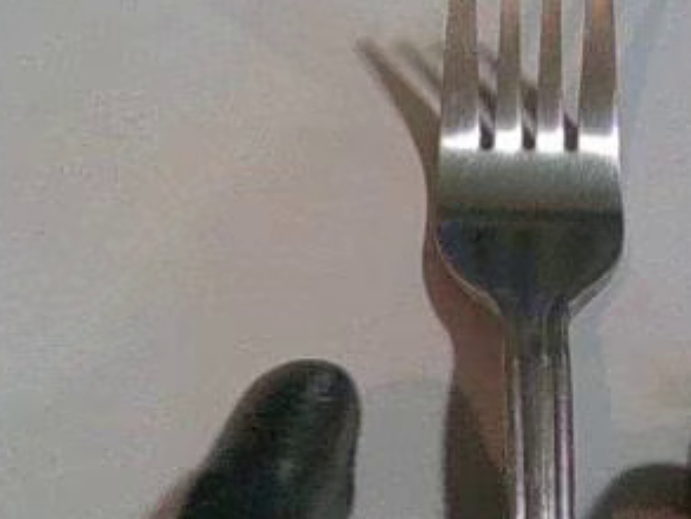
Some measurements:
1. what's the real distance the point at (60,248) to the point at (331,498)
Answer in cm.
As the crow flies, the point at (60,248) to the point at (331,498) is 5.9 centimetres.
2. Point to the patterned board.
This image doesn't seem to have a patterned board in it.
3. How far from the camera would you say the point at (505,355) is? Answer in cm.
The range from the camera to the point at (505,355) is 11.0 centimetres.
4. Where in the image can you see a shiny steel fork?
(529,258)
